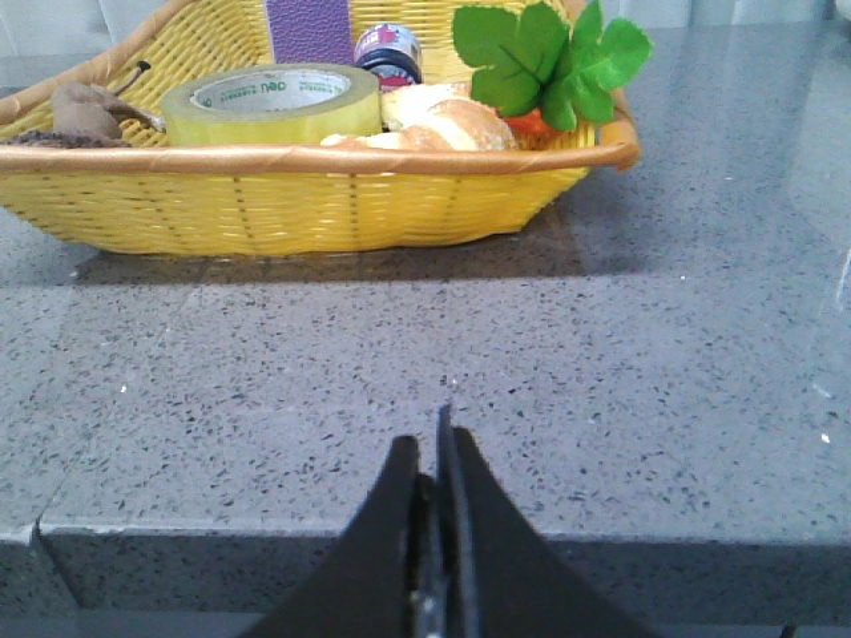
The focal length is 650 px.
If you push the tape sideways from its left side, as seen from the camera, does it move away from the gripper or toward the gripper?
toward the gripper
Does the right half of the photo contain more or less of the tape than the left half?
less
